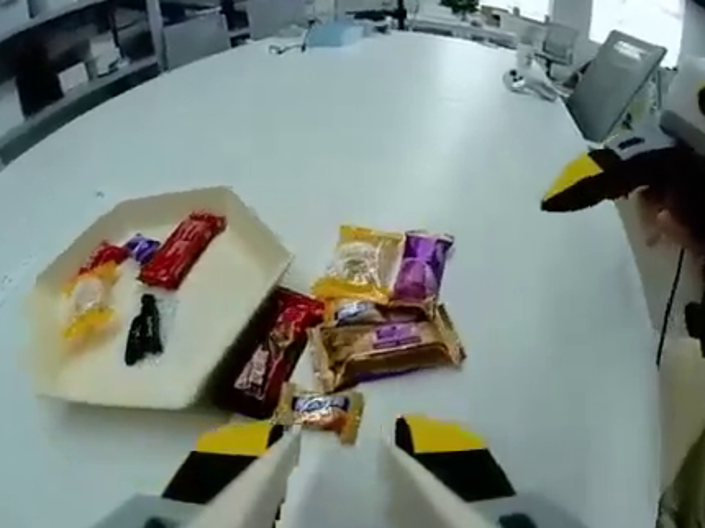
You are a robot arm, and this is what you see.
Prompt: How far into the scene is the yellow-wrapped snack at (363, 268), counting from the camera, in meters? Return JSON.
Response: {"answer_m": 0.225}

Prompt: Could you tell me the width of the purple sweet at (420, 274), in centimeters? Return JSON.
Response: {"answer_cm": 3.0}

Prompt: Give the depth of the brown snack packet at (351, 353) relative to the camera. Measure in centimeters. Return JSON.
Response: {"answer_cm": 18.4}

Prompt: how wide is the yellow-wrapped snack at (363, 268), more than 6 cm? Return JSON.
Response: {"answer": false}

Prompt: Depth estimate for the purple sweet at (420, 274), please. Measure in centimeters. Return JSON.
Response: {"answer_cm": 21.8}

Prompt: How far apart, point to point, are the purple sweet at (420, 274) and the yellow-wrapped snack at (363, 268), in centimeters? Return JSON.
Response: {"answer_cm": 3.8}

